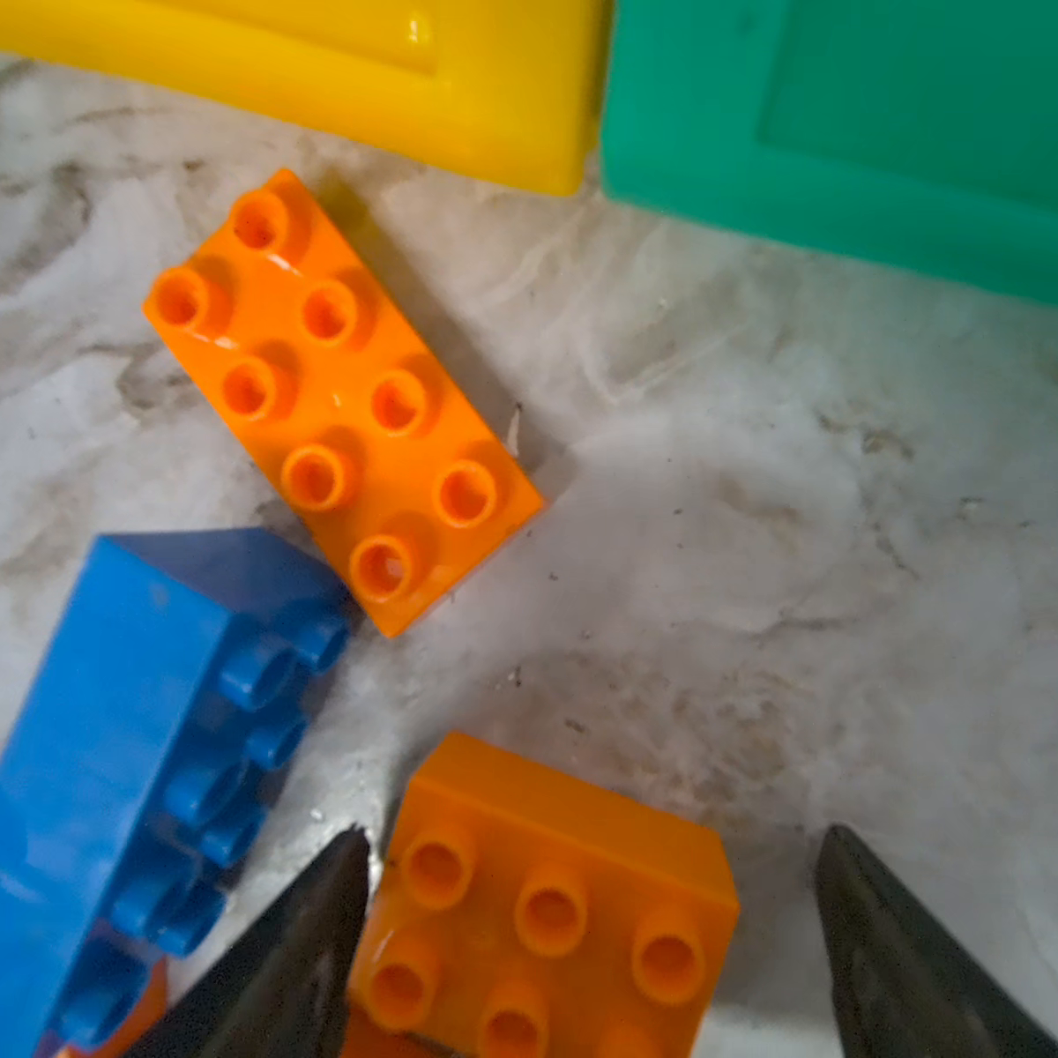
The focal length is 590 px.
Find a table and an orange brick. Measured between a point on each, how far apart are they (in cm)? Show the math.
Table: pixel (952, 550), depth ≈ 9.5 cm
Orange brick: pixel (547, 916), depth ≈ 7.8 cm
Offset across the image ≈ 7.8 cm
Depth offset = 9.5 - 7.8 = 1.7 cm
Total distance = √(offset across the image² + depth offset²) = √(7.8² + 1.7²) = 8.0 cm
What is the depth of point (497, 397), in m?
0.099
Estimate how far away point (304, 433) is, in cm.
9.2
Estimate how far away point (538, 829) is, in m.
0.081
